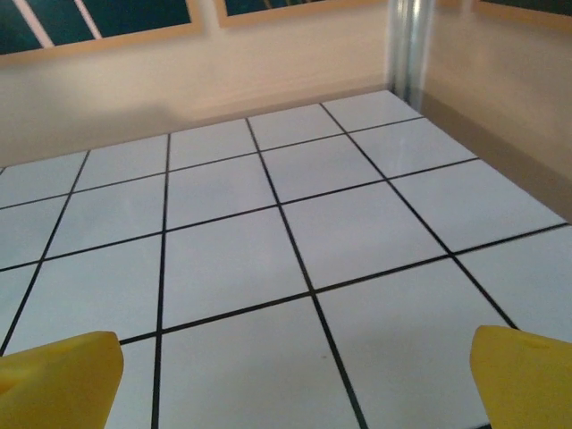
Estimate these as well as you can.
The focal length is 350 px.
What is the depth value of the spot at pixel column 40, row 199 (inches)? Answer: 14.1
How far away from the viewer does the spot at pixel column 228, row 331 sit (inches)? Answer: 8.5
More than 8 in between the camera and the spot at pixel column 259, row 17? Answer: yep
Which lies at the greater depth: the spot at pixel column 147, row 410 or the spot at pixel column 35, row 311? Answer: spot at pixel column 35, row 311
